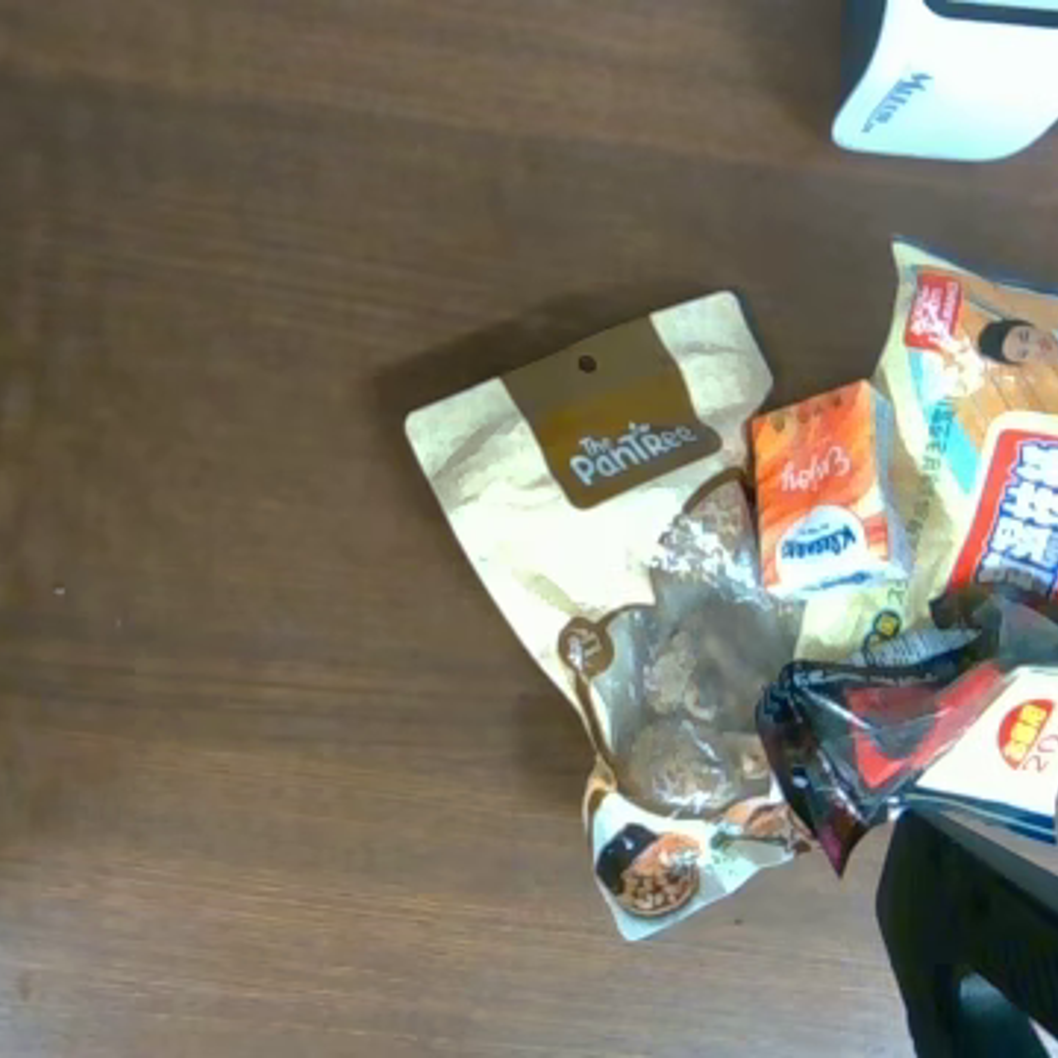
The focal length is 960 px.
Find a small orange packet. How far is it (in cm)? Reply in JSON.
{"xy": [827, 492], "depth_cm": 35.4}
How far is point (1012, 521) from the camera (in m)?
0.368
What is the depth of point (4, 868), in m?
0.381
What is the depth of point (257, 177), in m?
0.412
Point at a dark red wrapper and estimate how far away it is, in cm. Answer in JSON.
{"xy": [883, 733], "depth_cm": 34.3}
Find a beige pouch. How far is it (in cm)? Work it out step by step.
Location: (609, 468)
Opposite edges: (566, 351), (781, 859)
Size in pixels = √((781 − 566)² + (859 − 351)²) = 552 px
Actual size ≈ 21.5 cm
Distance from the camera = focal length × actual size ÷ size in pixels = 960 × 21.5 ÷ 552 = 37.4 cm
